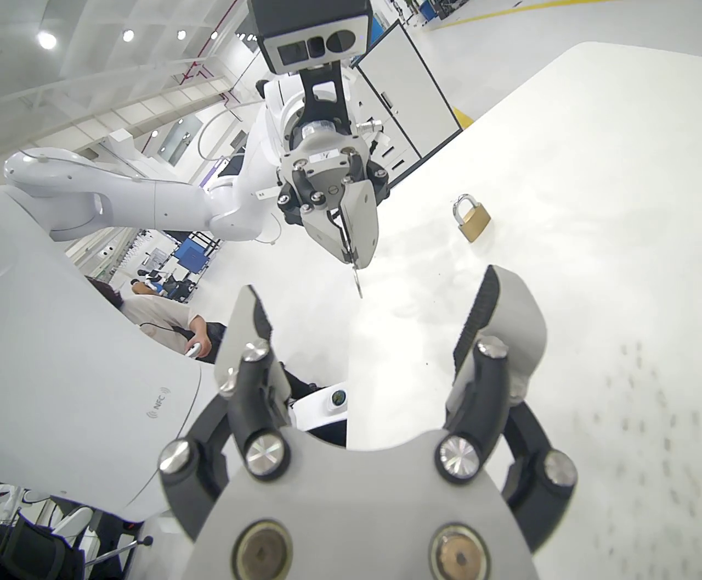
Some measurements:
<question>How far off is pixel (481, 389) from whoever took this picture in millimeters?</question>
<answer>around 69 mm</answer>
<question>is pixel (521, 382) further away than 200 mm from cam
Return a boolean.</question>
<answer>false</answer>
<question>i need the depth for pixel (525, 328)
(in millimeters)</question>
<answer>around 78 mm</answer>
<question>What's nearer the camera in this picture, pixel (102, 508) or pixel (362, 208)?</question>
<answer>pixel (362, 208)</answer>
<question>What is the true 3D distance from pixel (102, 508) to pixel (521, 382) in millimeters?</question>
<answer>around 503 mm</answer>
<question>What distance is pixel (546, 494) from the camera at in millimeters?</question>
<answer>around 58 mm</answer>
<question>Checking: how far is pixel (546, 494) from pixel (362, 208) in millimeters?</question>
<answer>around 152 mm</answer>
